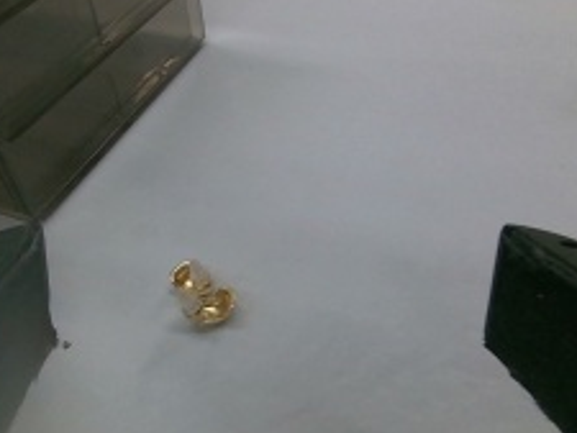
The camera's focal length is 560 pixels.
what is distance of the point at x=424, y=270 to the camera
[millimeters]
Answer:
170mm.
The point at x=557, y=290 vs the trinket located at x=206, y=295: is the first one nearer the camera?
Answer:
Yes.
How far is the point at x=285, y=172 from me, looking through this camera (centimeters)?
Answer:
20.3cm.
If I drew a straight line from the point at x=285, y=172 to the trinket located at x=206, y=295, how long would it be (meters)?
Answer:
0.061m.
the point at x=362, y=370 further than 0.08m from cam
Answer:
Yes.
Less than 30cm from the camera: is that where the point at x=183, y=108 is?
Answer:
Yes.
